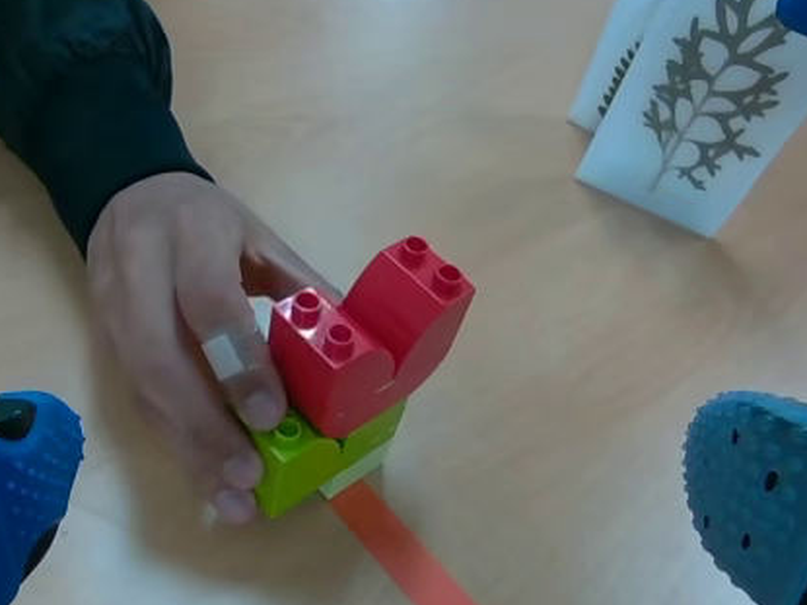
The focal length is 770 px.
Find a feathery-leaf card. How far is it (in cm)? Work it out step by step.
Location: (695, 92)
Edges: (650, 43), (801, 120)
Apparent span = √((801 − 650)² + (120 − 43)²) = 169 px
Physical span ≈ 8.4 cm
Distance from the camera = focal length × physical span / apparent span = 770 × 8.4 / 169 = 38.3 cm
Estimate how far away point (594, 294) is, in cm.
38.8
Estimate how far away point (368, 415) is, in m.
0.261
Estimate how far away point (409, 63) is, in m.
0.479
